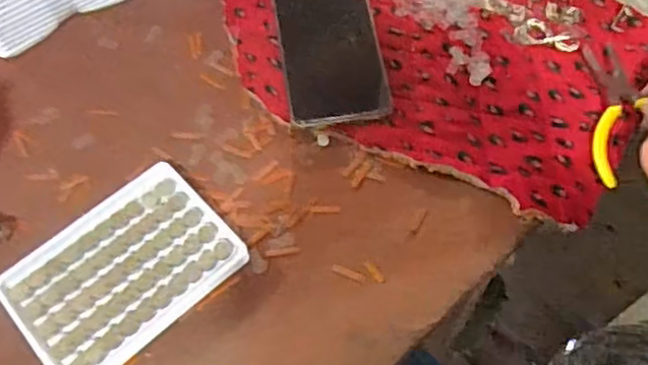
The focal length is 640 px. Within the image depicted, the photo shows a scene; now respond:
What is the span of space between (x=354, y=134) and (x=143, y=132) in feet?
0.51

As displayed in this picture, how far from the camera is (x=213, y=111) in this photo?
0.49 metres

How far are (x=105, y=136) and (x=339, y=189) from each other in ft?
0.59

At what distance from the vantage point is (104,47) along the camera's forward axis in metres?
0.53

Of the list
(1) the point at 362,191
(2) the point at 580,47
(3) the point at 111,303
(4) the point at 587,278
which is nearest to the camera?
(3) the point at 111,303

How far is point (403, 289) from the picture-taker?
0.42 metres

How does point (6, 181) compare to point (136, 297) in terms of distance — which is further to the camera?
point (6, 181)

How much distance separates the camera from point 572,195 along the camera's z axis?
1.447 ft

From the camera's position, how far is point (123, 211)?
43.4 cm

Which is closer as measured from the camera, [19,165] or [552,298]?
[19,165]

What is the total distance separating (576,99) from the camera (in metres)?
0.48

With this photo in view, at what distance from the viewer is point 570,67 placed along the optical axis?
496 millimetres

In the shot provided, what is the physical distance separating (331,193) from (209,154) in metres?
0.10

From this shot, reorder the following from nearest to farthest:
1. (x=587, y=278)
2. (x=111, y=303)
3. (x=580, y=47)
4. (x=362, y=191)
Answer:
(x=111, y=303)
(x=362, y=191)
(x=580, y=47)
(x=587, y=278)

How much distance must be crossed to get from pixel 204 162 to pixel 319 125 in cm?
8.8

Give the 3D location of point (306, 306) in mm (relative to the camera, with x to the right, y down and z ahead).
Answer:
(-10, 78, 413)

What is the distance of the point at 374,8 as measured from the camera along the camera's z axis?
1.698 feet

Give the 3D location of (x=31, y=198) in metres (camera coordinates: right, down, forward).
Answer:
(-0.202, 0.010, 0.458)

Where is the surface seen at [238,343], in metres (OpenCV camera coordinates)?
(-0.052, 0.098, 0.405)

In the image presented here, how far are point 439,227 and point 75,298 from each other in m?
0.24

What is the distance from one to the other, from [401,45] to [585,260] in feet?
1.71

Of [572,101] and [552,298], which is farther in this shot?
[552,298]

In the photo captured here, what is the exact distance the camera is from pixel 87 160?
1.558 feet
